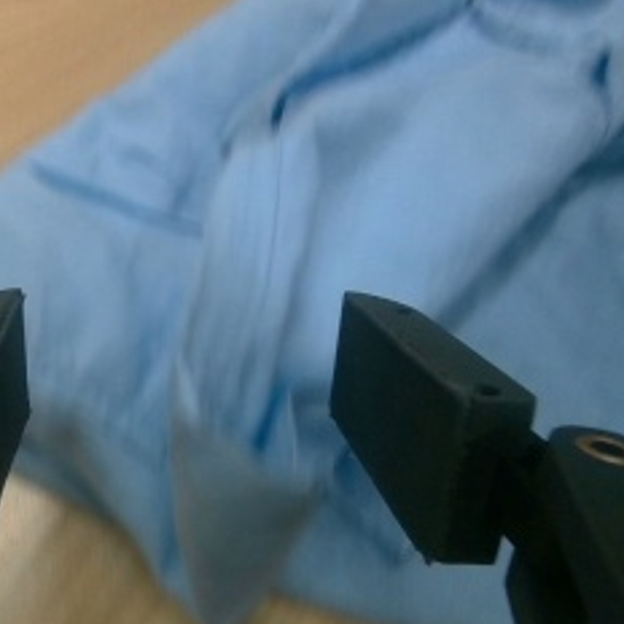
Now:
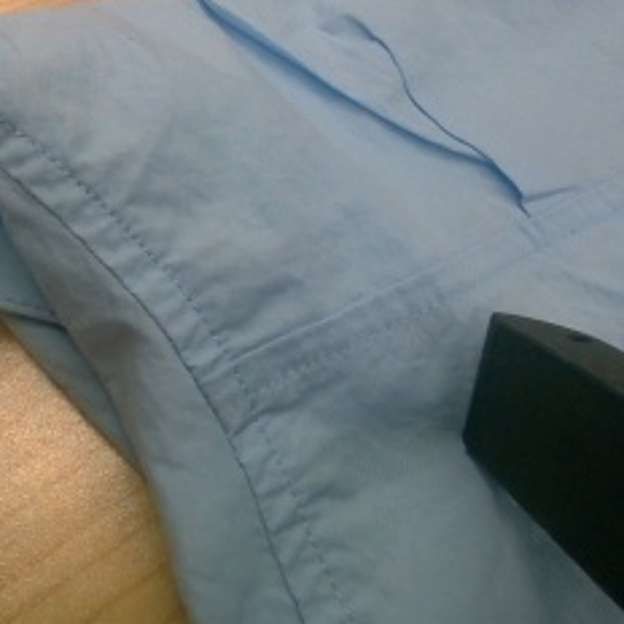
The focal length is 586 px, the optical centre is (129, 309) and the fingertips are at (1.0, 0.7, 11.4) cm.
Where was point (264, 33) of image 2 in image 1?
[79, 177]
